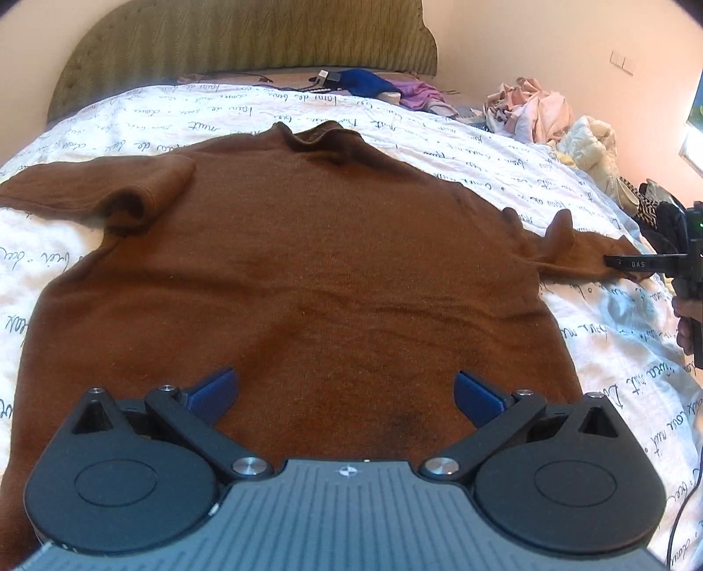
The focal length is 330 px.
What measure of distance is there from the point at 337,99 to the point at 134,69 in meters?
0.68

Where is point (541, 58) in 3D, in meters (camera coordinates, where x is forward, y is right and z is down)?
(1.356, 1.206, -1.457)

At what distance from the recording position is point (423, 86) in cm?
92.1

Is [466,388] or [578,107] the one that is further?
[578,107]

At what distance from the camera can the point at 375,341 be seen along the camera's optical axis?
0.20 m

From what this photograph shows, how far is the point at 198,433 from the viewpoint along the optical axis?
7.0 centimetres

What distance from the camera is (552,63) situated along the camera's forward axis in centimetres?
132.7

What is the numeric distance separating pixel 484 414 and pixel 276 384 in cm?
10.9

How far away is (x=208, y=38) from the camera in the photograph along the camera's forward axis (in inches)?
28.78

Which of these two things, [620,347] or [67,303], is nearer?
[67,303]

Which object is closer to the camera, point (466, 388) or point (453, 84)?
point (466, 388)

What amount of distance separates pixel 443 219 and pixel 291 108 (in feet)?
1.05

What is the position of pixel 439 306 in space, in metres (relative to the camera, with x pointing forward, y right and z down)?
(0.238, 0.070, 0.008)

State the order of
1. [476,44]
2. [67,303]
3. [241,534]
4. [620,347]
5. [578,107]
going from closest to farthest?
[241,534] → [67,303] → [620,347] → [578,107] → [476,44]

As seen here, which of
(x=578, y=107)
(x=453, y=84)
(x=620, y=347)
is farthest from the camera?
(x=453, y=84)

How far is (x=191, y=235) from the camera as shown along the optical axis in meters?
0.24

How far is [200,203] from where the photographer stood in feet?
0.88

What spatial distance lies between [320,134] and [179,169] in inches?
7.15

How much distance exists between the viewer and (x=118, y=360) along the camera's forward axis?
15.4 cm

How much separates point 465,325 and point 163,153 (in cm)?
35.8

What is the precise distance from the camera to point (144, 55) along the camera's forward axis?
61.7cm

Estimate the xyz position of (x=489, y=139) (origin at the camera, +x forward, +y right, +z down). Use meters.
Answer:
(0.552, 0.285, -0.308)

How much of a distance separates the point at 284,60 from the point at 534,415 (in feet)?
4.41
